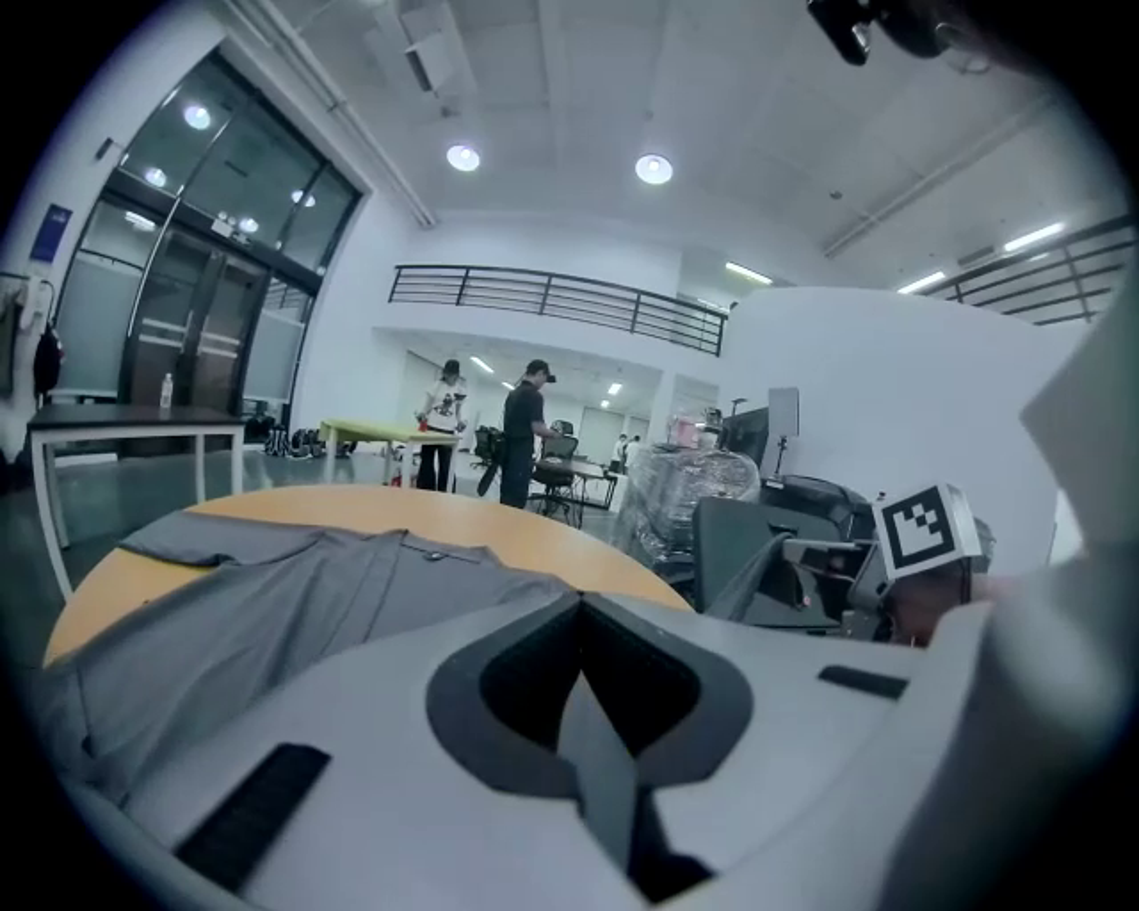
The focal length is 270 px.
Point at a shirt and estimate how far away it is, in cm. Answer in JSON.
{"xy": [524, 403], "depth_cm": 197.3}
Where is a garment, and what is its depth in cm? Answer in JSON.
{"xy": [429, 483], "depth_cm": 302.9}
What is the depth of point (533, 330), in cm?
399.5
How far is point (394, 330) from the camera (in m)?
4.259
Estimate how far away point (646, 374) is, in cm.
437.1
